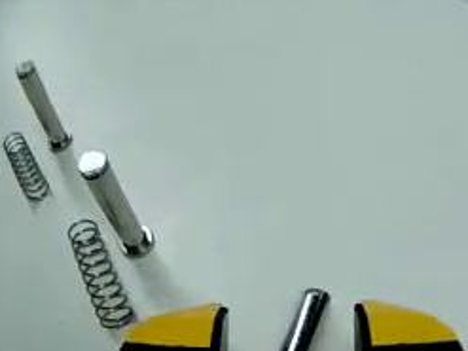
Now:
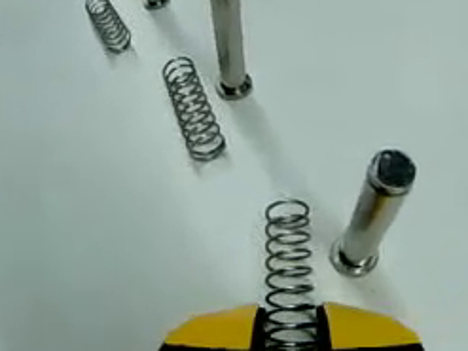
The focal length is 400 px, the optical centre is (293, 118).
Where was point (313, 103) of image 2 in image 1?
[215, 251]
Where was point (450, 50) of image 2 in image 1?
[358, 159]
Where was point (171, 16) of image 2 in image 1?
[74, 159]
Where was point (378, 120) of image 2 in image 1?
[281, 262]
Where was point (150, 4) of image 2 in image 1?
[55, 146]
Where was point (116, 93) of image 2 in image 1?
[33, 254]
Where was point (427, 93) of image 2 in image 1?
[333, 219]
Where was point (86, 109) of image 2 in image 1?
[9, 271]
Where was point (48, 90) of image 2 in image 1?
out of view
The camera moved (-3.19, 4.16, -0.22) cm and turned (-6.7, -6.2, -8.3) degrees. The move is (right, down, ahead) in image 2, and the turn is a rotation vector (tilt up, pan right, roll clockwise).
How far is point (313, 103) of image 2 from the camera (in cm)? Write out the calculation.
Match in image 1: (215, 251)
Lens distortion: too large to triangulate
Depth ≈ 18.0 cm
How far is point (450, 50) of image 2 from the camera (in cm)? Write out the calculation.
Match in image 1: (358, 159)
Lens distortion: too large to triangulate
Depth ≈ 20.8 cm
